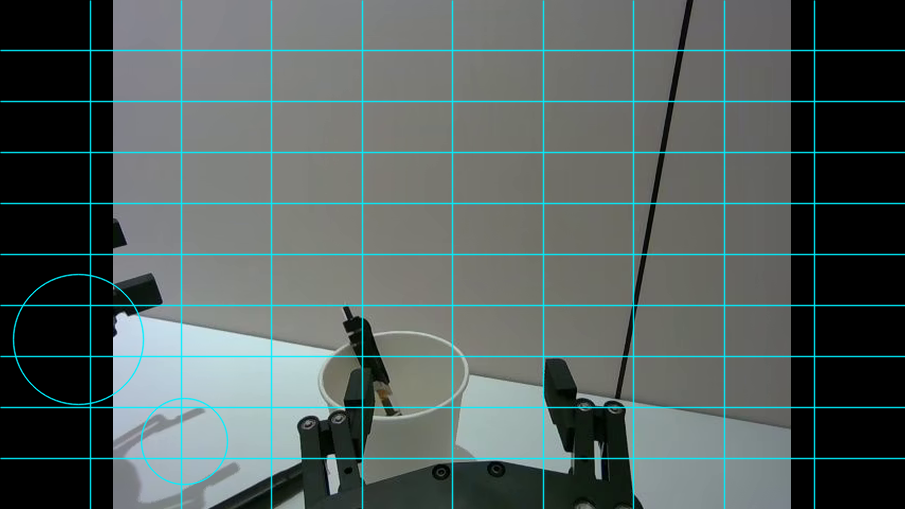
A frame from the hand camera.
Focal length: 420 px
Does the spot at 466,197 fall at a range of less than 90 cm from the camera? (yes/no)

Yes.

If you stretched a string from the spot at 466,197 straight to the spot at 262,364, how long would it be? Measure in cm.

27.4 cm.

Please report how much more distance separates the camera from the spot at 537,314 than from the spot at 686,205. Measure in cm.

6.6 cm.

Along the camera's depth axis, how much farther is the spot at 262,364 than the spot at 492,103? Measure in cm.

10.6 cm.

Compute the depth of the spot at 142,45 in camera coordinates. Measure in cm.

39.2 cm.

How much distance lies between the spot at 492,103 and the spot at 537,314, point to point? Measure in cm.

18.6 cm.

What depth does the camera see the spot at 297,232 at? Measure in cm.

41.9 cm.

